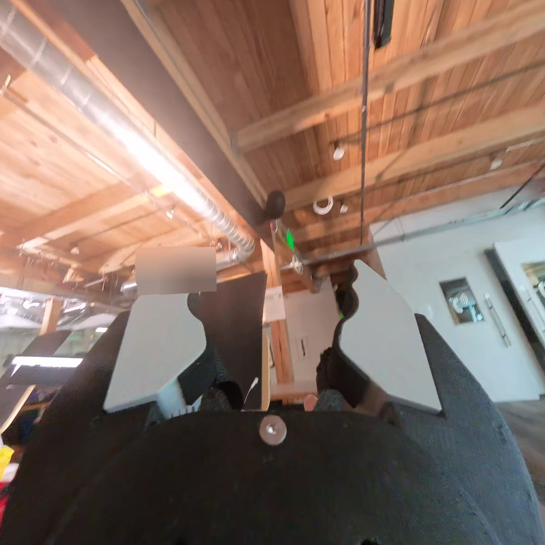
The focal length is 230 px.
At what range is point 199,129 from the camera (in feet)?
6.287

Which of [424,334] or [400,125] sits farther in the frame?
[400,125]

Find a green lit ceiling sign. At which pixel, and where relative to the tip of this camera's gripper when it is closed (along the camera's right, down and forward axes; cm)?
(290,238), offset (31.8, -58.5, 388.7)

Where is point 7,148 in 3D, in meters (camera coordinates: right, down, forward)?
(-2.847, -1.328, 2.457)

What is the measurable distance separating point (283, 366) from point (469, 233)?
13.963 ft

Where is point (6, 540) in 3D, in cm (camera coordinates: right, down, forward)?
(-4.5, 4.6, 3.9)

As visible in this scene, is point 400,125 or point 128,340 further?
point 400,125

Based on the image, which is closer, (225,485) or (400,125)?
(225,485)

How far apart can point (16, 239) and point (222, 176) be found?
3.861 metres

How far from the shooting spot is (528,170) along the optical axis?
3701mm

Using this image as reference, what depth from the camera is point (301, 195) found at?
350.9 centimetres

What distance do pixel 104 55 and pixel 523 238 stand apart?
592.3 centimetres

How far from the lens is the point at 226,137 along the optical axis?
2459mm

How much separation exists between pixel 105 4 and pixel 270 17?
1.157m

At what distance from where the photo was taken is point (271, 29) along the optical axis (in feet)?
6.043

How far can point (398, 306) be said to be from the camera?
9.0cm

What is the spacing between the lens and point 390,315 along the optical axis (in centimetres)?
8.6

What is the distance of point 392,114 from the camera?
104.50 inches
